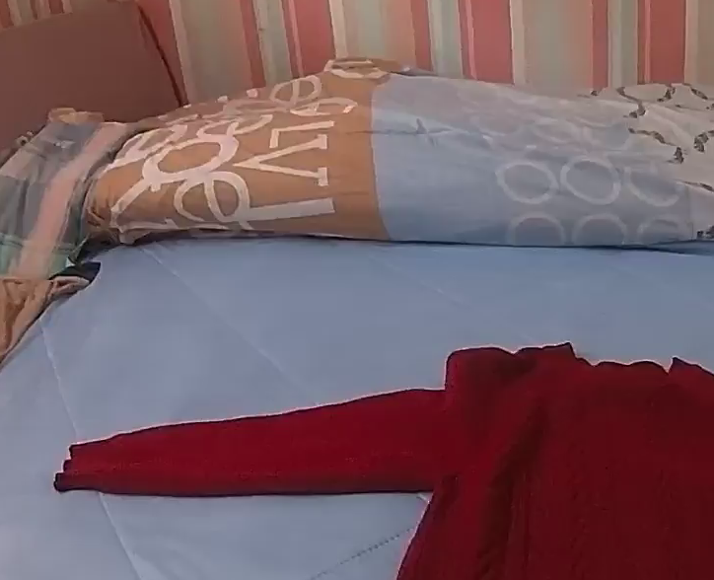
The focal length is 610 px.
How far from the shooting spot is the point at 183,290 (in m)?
0.929

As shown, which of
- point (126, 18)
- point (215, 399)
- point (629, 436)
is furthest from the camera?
point (126, 18)

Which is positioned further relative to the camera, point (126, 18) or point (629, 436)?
point (126, 18)

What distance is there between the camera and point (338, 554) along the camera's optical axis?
1.472 ft

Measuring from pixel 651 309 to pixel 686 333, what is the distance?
0.067 m

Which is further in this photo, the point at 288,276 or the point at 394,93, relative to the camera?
the point at 394,93

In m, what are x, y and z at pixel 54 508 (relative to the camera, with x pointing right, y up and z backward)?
(-0.309, -0.204, -0.528)

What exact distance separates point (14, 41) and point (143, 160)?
2.185ft

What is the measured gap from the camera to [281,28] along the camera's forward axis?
5.934 ft

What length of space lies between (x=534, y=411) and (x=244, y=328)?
1.349 ft

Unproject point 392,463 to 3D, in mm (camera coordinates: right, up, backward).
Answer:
(32, -153, -523)

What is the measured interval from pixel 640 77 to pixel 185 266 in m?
1.435

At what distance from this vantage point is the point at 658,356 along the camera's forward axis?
638 mm

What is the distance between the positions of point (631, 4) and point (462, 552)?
1.704 m

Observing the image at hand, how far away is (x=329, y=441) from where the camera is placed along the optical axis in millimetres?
567

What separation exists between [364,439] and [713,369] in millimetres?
406

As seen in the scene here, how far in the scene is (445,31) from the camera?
5.622 ft

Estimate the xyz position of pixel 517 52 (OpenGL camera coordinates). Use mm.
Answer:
(463, 736, -1699)

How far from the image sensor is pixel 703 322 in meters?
0.691

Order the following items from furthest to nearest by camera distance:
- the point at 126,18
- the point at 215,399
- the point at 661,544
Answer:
the point at 126,18
the point at 215,399
the point at 661,544

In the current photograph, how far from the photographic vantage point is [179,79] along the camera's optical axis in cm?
194.6

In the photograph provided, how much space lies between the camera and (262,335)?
0.780 meters

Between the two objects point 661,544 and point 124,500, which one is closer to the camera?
point 661,544
